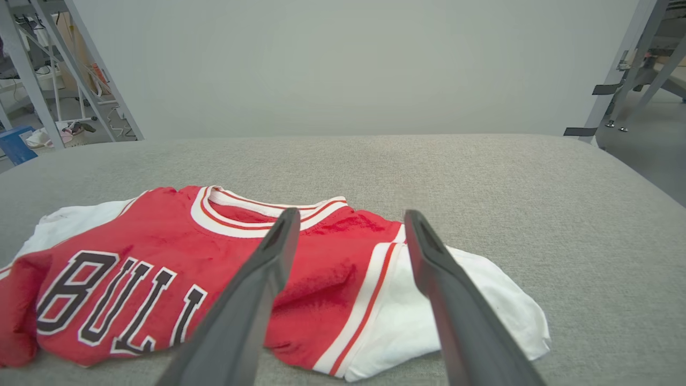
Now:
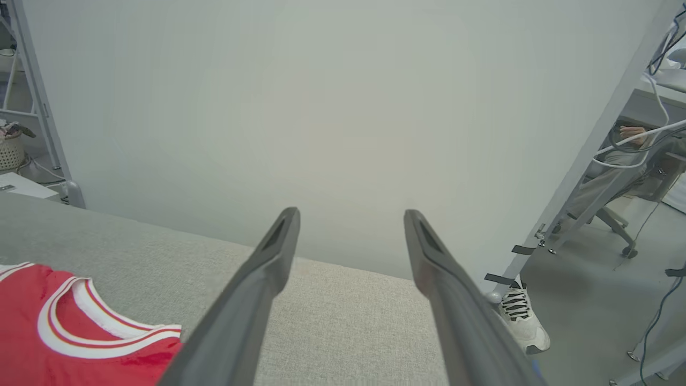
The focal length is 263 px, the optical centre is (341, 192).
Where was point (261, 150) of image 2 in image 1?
[310, 49]
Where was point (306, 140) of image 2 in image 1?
[353, 22]
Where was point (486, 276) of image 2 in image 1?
[566, 132]
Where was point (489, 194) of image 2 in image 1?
[561, 29]
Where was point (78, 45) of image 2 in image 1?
out of view
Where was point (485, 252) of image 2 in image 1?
[562, 103]
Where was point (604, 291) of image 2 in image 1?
[685, 158]
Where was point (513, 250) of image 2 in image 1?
[594, 92]
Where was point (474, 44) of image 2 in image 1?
out of view
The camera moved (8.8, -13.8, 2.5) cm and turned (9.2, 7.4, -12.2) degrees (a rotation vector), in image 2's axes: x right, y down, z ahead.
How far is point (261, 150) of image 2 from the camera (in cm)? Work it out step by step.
In image 1: (310, 49)
Lens distortion: small
Without the rotation = (310, 49) rotated by (-9.2, -7.4, 12.2) degrees = (304, 91)
Shift in y = 91 - 150 = -59 px
Pixels from centre = 91 - 192 = -101 px
Depth = (focal length * move down - pixels from centre * move ahead) / shift = (263 * (-13.8) - (-101) * 2.5) / (-59) = (-3629.4 - (-252.5)) / (-59) = -3376.9 / (-59) = 57.2 cm
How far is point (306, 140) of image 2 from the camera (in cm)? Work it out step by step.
In image 1: (353, 22)
Lens distortion: small
Without the rotation = (353, 22) rotated by (-9.2, -7.4, 12.2) degrees = (348, 79)
Shift in y = 79 - 140 = -61 px
Pixels from centre = 79 - 192 = -113 px
Depth = (focal length * move down - pixels from centre * move ahead) / shift = (263 * (-13.8) - (-113) * 2.5) / (-61) = (-3629.4 - (-282.5)) / (-61) = -3346.9 / (-61) = 54.9 cm
